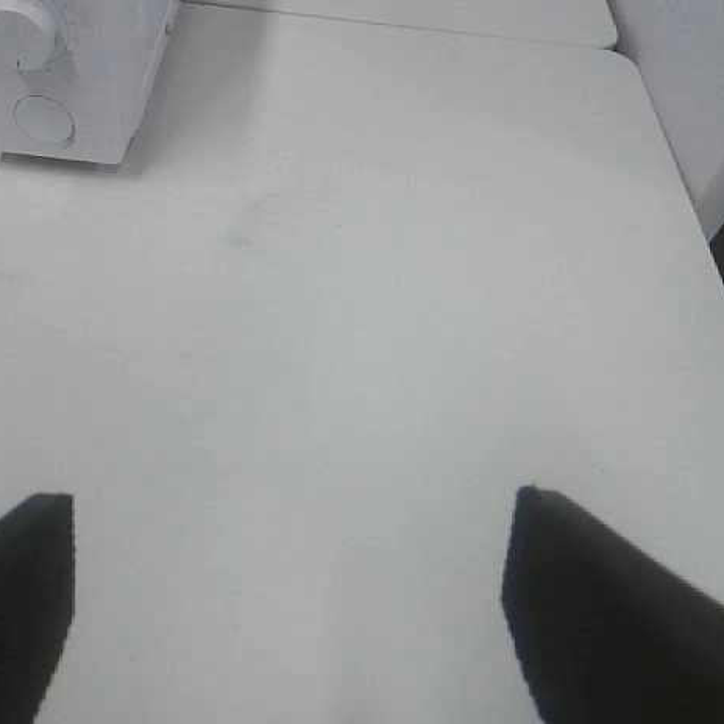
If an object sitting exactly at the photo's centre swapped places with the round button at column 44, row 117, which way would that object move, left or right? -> left
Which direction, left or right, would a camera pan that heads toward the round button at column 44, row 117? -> left
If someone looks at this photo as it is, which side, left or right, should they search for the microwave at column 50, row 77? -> left
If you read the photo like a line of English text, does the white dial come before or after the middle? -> before
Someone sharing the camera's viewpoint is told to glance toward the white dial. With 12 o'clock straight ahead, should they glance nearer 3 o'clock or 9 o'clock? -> 9 o'clock
